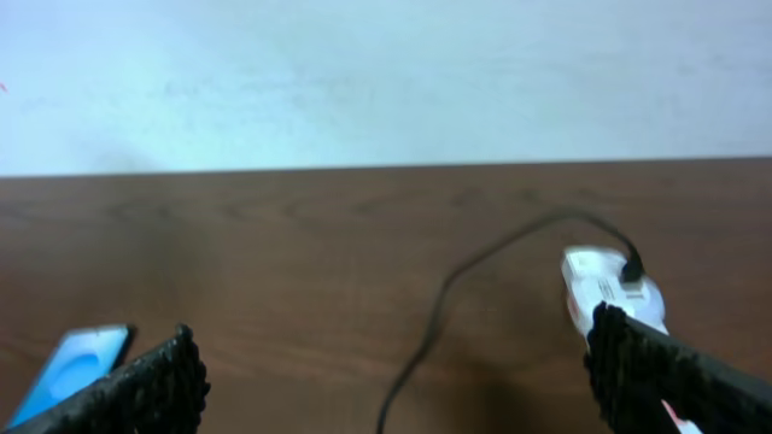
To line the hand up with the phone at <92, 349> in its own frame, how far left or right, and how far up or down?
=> 30 cm to the left, then 22 cm down
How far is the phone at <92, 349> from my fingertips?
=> 45 cm
